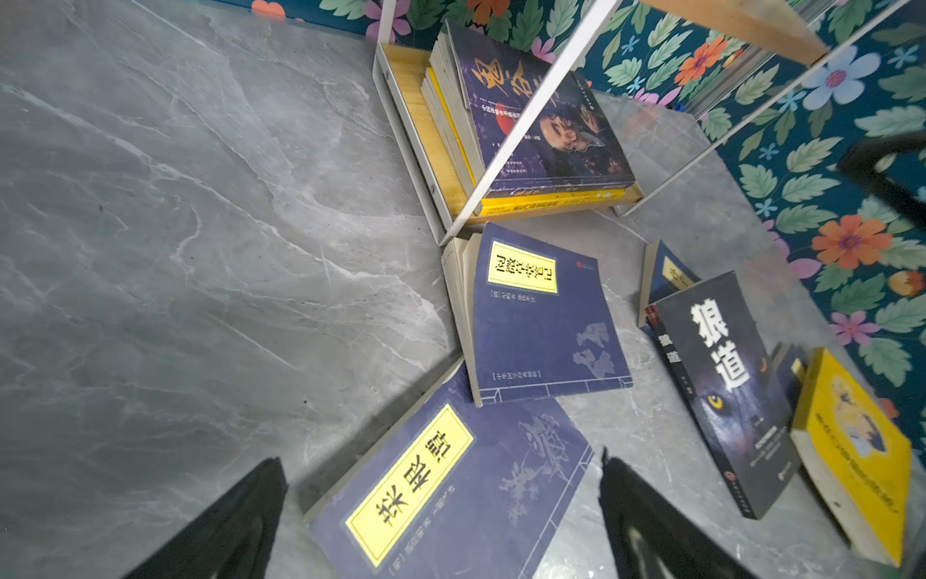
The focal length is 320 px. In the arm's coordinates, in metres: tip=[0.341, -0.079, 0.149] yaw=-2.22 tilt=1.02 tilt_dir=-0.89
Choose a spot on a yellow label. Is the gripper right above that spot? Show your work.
Yellow label: at (381, 519)
Going straight down, the gripper lands at: (370, 486)
Offset right in the image ~ 0.008 m
Offset up in the image ~ -0.016 m
Image right, in the arm's axes = (cos(yaw), sin(yaw)) = (cos(-2.22), sin(-2.22)) = (-0.605, -0.797)
Image up, in the arm's axes = (-sin(yaw), cos(yaw)) = (0.797, -0.605)
Move = offset right * image right + offset up * image up = 0.008 * (-0.605, -0.797) + (-0.016) * (0.797, -0.605) = (-0.018, 0.003) m
New position = tip + move = (0.341, -0.079) + (-0.018, 0.003) = (0.323, -0.076) m
Distance to move = sqrt((-0.018)**2 + 0.003**2) = 0.018 m
Lined up (within 0.02 m)? 0.018 < 0.02, so yes
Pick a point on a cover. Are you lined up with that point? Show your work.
Cover: at (545, 336)
Going straight down, the gripper lands at: (370, 486)
Offset right in the image ~ 0.141 m
Offset up in the image ~ 0.106 m
Image right, in the arm's axes = (cos(yaw), sin(yaw)) = (cos(-2.22), sin(-2.22)) = (-0.605, -0.797)
Image up, in the arm's axes = (-sin(yaw), cos(yaw)) = (0.797, -0.605)
Move = offset right * image right + offset up * image up = 0.141 * (-0.605, -0.797) + 0.106 * (0.797, -0.605) = (-0.001, -0.177) m
New position = tip + move = (0.341, -0.079) + (-0.001, -0.177) = (0.340, -0.256) m
Distance to move = sqrt((-0.001)**2 + (-0.177)**2) = 0.177 m
Lined up (within 0.02 m)? 0.177 >= 0.02, so no
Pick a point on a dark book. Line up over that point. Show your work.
Dark book: at (709, 338)
Going straight down, the gripper lands at: (370, 486)
Offset right in the image ~ 0.364 m
Offset up in the image ~ 0.131 m
Image right, in the arm's axes = (cos(yaw), sin(yaw)) = (cos(-2.22), sin(-2.22)) = (-0.605, -0.797)
Image up, in the arm's axes = (-sin(yaw), cos(yaw)) = (0.797, -0.605)
Move = offset right * image right + offset up * image up = 0.364 * (-0.605, -0.797) + 0.131 * (0.797, -0.605) = (-0.116, -0.369) m
New position = tip + move = (0.341, -0.079) + (-0.116, -0.369) = (0.225, -0.448) m
Distance to move = sqrt((-0.116)**2 + (-0.369)**2) = 0.387 m
Already lined up (within 0.02 m)? 0.387 >= 0.02, so no
